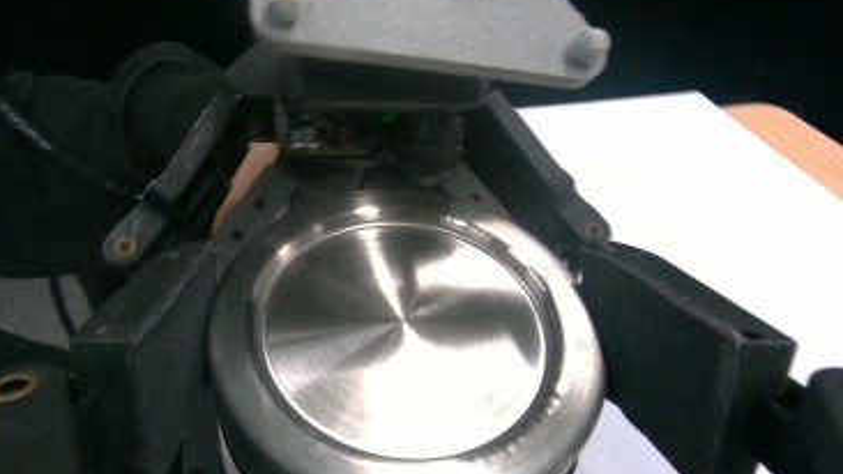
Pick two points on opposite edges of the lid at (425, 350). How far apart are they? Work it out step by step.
True size: about 6.1 cm
Opposite edges: (210, 350), (600, 350)
Size in pixels = 600 - 210 = 390 px
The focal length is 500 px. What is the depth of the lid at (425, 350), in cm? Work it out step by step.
Depth = focal length * true size / size in pixels = 500 * 6.1 / 390 = 7.8 cm
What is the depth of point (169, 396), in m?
0.073
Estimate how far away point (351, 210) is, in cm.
9.2
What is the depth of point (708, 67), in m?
1.093
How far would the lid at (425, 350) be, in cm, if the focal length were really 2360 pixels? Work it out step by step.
Depth = focal length * true size / size in pixels = 2360 * 6.1 / 390 = 36.9 cm
